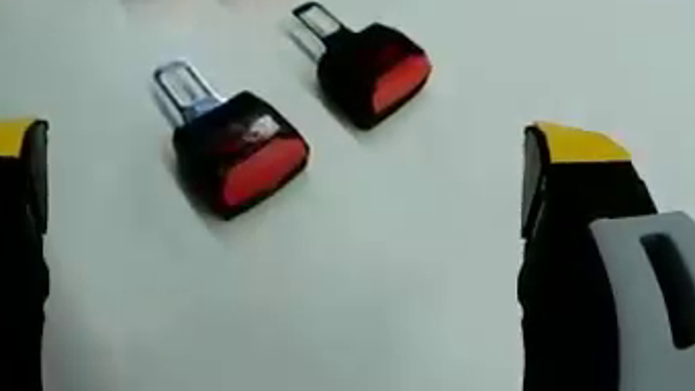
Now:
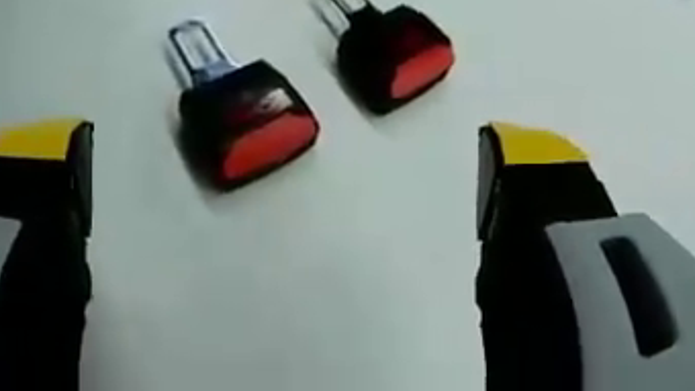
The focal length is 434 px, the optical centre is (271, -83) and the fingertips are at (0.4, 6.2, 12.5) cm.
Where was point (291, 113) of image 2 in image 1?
[280, 138]
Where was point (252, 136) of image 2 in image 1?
[245, 163]
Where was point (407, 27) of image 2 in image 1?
[382, 44]
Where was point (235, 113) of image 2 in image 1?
[226, 144]
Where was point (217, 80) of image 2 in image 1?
[206, 115]
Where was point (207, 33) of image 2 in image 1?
[191, 72]
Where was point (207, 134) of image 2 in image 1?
[202, 166]
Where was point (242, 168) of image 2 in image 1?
[240, 196]
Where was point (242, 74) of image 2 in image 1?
[229, 107]
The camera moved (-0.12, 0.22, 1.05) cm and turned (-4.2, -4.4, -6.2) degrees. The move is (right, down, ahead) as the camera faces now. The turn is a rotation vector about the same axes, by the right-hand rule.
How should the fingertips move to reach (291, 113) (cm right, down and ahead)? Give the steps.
In image 1: (280, 138)
Lens distortion: too large to triangulate
Depth by eye ≈ 16.8 cm
Right of the camera ≈ 0.8 cm
Down from the camera ≈ 8.2 cm
Offset = (right, down, depth) - fingertips = (0.8, 8.2, 16.8) - (0.4, 6.2, 12.5) = (0.4, 2.0, 4.3) cm
If I closed now, would that point be between the fingertips? no
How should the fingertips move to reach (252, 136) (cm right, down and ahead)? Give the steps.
In image 1: (245, 163)
Lens distortion: too large to triangulate
Depth by eye ≈ 15.9 cm
Right of the camera ≈ -0.8 cm
Down from the camera ≈ 8.8 cm
Offset = (right, down, depth) - fingertips = (-0.8, 8.8, 15.9) - (0.4, 6.2, 12.5) = (-1.2, 2.6, 3.4) cm
If I closed now, would that point be between the fingertips? no
